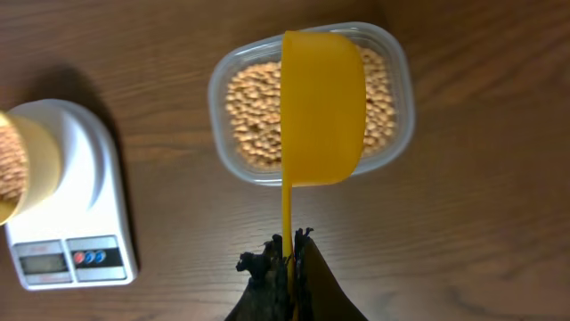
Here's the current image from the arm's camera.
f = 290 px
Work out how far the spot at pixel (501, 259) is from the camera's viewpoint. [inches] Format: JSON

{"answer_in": 11.1}

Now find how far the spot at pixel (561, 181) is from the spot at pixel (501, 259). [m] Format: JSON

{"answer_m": 0.091}

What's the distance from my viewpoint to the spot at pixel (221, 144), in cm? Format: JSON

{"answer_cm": 24.2}

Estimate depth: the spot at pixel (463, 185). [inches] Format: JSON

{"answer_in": 11.1}

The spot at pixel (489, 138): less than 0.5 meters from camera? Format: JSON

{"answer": true}

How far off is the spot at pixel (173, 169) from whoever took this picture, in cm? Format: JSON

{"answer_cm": 33.0}

